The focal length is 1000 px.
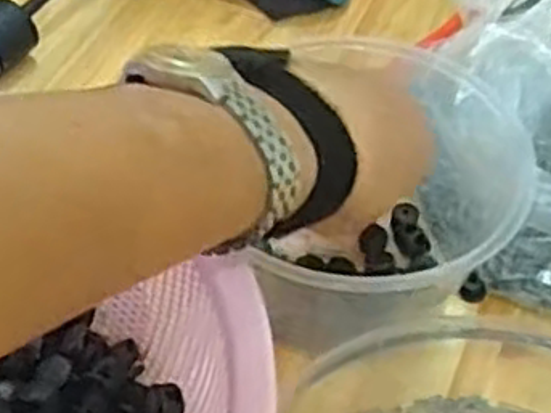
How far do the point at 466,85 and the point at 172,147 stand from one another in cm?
25.8

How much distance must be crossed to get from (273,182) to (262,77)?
0.040m

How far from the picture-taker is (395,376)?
1.508 ft

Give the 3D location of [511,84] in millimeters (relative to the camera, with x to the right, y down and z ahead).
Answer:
(113, -60, 495)

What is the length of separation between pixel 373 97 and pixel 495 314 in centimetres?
14.6

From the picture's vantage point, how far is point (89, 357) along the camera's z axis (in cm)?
41.8

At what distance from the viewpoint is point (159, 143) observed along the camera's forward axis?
27.3 cm

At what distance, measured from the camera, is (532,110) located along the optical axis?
0.490m

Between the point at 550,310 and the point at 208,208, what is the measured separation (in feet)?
0.810

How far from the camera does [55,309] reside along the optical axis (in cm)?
26.0

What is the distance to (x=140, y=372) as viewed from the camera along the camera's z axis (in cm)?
43.2

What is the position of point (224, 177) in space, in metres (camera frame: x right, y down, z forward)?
(-0.015, -0.008, 0.288)

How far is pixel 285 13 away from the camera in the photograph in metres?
0.621

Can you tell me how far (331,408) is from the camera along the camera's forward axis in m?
0.448

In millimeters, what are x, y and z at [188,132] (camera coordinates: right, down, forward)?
(-25, -21, 283)

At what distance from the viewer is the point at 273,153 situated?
30.7 cm
